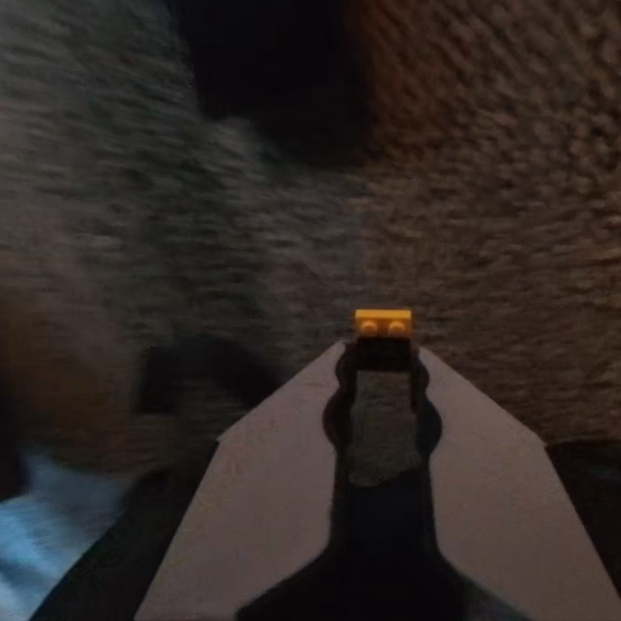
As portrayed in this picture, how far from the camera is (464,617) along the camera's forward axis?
60 millimetres

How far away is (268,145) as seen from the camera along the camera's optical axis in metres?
0.262

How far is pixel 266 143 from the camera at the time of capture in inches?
10.34

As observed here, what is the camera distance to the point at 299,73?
220 mm

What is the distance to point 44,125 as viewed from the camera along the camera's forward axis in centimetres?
32.7

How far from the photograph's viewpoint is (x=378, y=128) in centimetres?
23.2

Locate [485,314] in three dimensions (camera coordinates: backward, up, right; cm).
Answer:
(-23.9, -0.4, 9.2)

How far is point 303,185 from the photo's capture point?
0.261 metres

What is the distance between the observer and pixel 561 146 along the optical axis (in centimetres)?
19.7

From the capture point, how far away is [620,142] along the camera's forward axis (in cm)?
18.6
